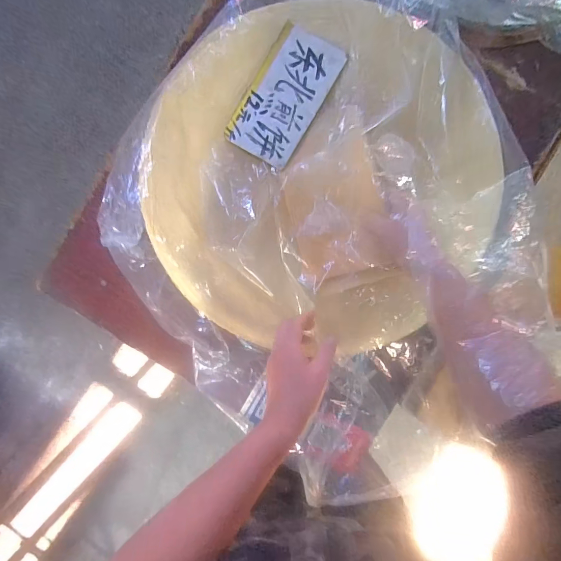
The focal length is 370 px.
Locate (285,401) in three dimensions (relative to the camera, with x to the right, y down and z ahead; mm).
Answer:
(6, 143, 437)

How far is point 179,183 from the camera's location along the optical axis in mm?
574

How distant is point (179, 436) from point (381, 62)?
138.4 cm

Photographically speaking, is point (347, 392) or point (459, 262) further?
point (347, 392)

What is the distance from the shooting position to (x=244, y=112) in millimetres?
580

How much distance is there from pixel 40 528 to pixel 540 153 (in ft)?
6.435

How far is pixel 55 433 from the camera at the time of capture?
144.3 centimetres

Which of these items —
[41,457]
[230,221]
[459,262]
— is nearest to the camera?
[459,262]

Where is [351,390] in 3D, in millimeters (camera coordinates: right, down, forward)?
(122, 191, 639)

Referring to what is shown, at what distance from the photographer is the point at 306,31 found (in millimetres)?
575

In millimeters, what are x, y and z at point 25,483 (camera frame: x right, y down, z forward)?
(-984, 782, 1422)

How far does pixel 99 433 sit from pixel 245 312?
122.9cm

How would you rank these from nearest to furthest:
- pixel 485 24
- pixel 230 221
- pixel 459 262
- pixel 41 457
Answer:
pixel 459 262 < pixel 230 221 < pixel 485 24 < pixel 41 457

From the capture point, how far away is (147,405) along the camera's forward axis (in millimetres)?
1432

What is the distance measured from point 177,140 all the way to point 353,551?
1.831 ft

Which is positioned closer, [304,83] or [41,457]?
[304,83]

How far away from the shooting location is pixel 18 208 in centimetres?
160.1

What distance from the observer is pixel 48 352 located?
1.503 m

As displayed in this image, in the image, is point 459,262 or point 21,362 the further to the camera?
point 21,362

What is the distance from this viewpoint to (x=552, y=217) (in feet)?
2.089

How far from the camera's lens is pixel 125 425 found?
144.1 centimetres

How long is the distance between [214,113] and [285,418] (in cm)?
46.1

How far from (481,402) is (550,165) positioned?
505 mm
